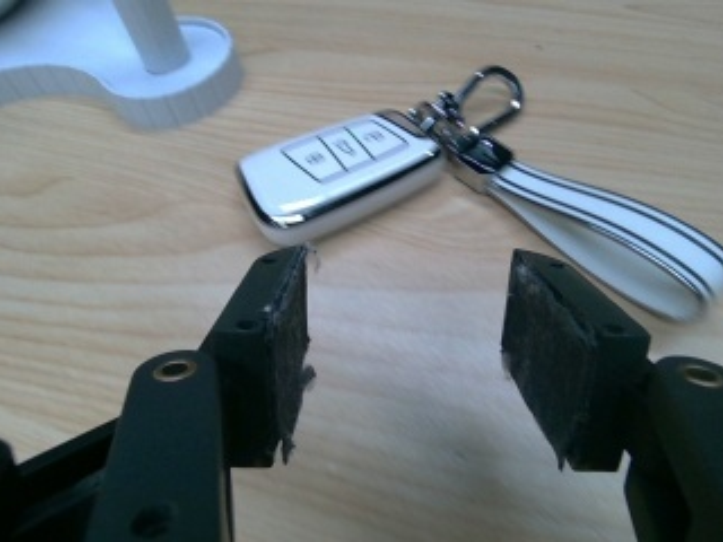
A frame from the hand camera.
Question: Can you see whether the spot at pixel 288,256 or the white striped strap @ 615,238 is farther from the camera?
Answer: white striped strap @ 615,238

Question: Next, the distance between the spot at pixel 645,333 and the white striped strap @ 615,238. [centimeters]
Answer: 7.4

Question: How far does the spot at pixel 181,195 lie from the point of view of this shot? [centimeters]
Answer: 18.5

